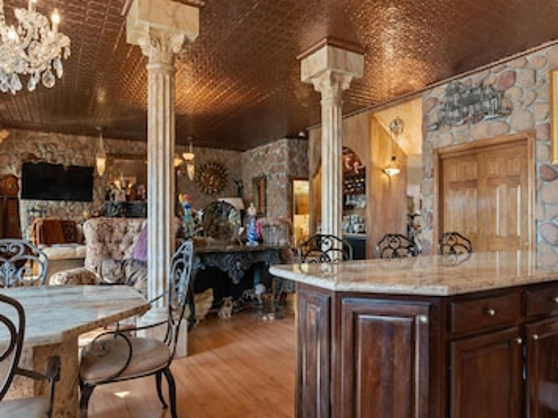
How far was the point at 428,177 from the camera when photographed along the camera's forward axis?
545 cm

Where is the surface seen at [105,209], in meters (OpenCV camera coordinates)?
(-3.64, 0.01, 8.72)

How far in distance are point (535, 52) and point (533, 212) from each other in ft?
5.66

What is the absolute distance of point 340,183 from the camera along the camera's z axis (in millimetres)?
4384

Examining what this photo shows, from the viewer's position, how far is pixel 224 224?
744 centimetres

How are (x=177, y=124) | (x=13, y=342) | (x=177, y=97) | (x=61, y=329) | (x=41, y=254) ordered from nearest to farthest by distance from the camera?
1. (x=13, y=342)
2. (x=61, y=329)
3. (x=41, y=254)
4. (x=177, y=97)
5. (x=177, y=124)

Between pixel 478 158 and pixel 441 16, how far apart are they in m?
2.03

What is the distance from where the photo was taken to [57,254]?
6.29 m

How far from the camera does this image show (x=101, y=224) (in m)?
4.48

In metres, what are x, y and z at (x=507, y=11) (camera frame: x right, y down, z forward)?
(2.01, -1.73, 3.45)

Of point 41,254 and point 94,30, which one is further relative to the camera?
point 94,30

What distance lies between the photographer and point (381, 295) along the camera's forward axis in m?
1.61

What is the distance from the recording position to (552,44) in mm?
4035

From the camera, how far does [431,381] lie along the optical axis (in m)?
1.53

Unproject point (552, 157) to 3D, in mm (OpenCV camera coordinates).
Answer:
(2866, -537, 4027)

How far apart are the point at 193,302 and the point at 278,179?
5.45m

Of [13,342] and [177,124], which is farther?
[177,124]

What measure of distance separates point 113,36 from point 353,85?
3.06 metres

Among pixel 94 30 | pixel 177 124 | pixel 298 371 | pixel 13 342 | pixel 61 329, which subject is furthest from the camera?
pixel 177 124

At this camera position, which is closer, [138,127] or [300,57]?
[300,57]

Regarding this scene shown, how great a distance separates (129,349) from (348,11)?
3.15 meters

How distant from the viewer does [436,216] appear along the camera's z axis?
17.5 ft

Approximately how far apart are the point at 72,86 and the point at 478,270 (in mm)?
5735
